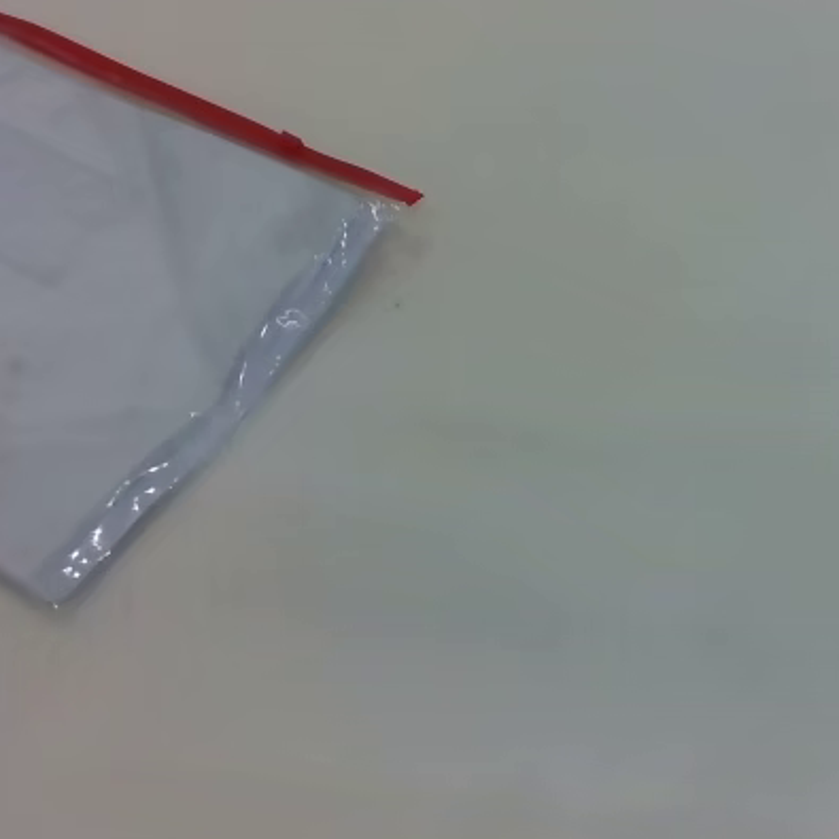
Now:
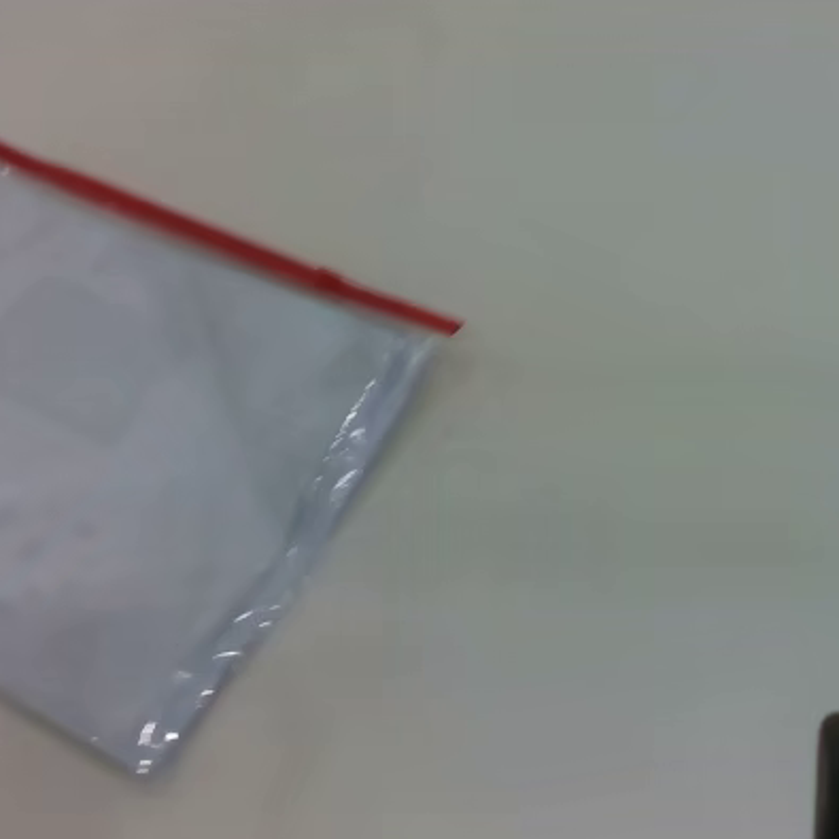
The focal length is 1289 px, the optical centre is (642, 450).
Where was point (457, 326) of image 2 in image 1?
[417, 196]
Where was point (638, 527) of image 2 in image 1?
[586, 404]
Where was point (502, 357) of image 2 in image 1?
[460, 235]
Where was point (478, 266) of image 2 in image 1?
[443, 149]
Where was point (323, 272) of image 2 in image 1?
[286, 137]
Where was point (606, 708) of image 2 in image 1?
[541, 571]
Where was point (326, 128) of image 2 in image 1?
[298, 8]
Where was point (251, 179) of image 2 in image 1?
[218, 48]
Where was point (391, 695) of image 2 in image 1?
[320, 544]
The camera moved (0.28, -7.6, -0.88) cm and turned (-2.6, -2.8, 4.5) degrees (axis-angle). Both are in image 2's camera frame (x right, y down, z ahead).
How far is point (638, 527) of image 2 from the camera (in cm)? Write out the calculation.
Same point in image 1: (586, 404)
Lens distortion: small
Without the rotation = (586, 404) rotated by (2.6, 2.8, -4.5) degrees = (643, 347)
Shift in y = 347 - 527 = -180 px
Pixels from centre = 347 - 450 = -103 px
Depth = (focal length * move down - pixels from centre * move ahead) / shift = (1289 * (-7.6) - (-103) * (-0.88)) / (-180) = (-9796.4 - 90.64) / (-180) = -9887.04 / (-180) = 54.9 cm
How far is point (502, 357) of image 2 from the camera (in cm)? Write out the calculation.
Same point in image 1: (460, 235)
Lens distortion: small
Without the rotation = (460, 235) rotated by (2.6, 2.8, -4.5) degrees = (504, 188)
Shift in y = 188 - 357 = -169 px
Pixels from centre = 188 - 450 = -262 px
Depth = (focal length * move down - pixels from centre * move ahead) / shift = (1289 * (-7.6) - (-262) * (-0.88)) / (-169) = (-9796.4 - 230.56) / (-169) = -10026.96 / (-169) = 59.3 cm
